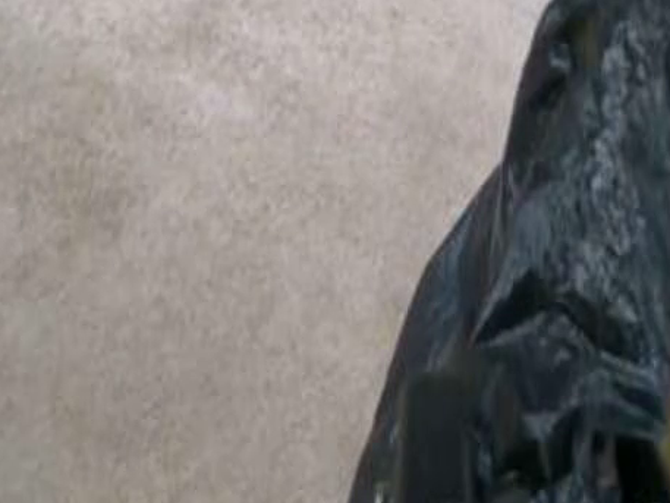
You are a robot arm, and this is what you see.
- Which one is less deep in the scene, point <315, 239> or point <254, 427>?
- Point <254, 427>.
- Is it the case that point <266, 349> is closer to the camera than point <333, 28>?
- Yes.
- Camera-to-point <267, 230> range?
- ~61.7 cm.
